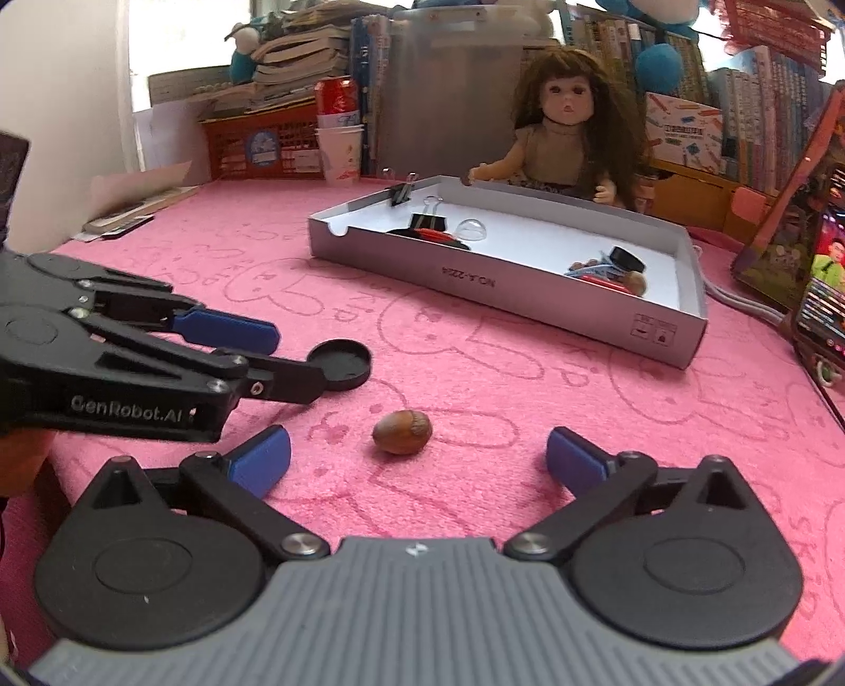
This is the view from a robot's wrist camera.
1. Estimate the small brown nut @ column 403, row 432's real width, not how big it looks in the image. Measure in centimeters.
2.4 cm wide.
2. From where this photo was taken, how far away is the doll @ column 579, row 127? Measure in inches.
Maybe 15.8 in.
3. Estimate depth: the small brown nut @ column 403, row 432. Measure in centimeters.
Close to 15.1 cm.
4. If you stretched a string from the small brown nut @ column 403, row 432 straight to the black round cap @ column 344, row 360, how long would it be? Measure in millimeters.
It's about 66 mm.
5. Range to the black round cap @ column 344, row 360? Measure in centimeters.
About 20.2 cm from the camera.
